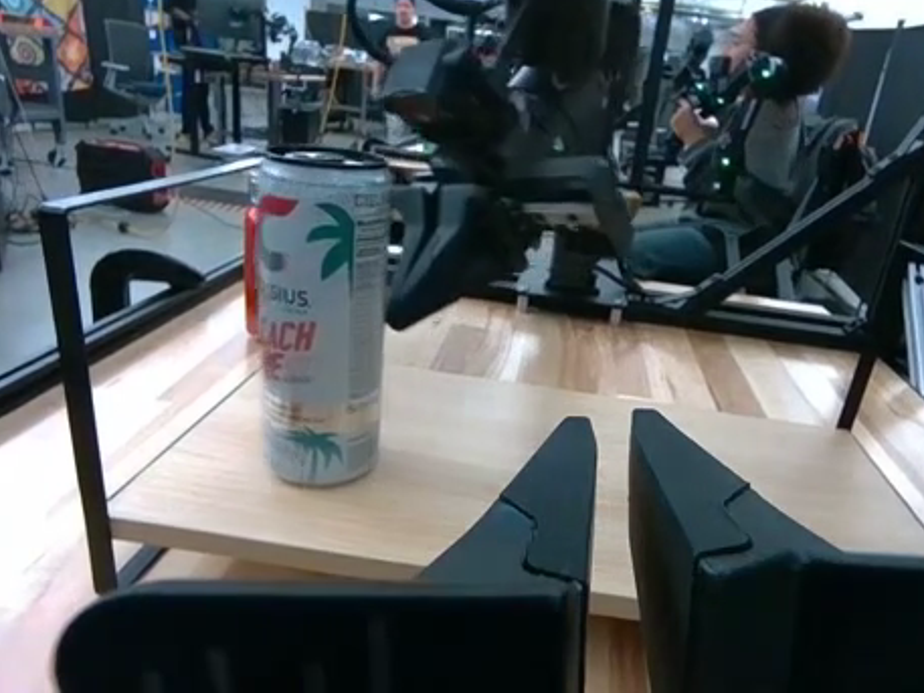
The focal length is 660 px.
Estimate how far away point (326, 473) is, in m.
0.320
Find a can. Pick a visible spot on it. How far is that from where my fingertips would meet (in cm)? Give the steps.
Where the fingertips would meet: pixel (594, 448), depth ≈ 11.0 cm
Can: pixel (320, 320), depth ≈ 29.3 cm
Forward = object depth − fingertip depth = 29.3 − 11.0 = 18.3 cm
Right of the fingertips ≈ -10.6 cm
Down from the fingertips ≈ -2.5 cm
Total distance = √(forward² + right² + down²) = √(18.3² + (-10.6)² + (-2.5)²) = 21.3 cm
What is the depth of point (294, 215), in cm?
27.7
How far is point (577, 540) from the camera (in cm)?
6.5
